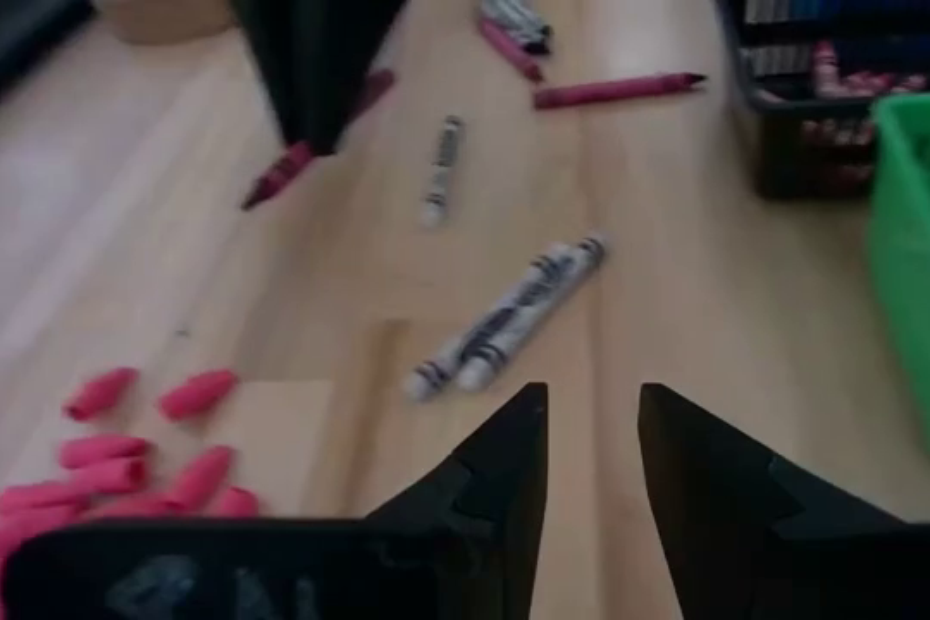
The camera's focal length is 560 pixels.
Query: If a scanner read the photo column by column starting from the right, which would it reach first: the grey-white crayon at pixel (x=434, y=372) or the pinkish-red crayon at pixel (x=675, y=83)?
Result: The pinkish-red crayon.
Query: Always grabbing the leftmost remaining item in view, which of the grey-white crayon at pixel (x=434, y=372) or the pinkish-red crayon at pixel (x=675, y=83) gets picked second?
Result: The pinkish-red crayon.
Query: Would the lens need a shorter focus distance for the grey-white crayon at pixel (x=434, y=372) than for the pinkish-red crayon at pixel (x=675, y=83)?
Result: Yes.
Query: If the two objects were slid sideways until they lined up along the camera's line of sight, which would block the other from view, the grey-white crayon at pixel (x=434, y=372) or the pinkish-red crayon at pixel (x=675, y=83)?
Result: The grey-white crayon.
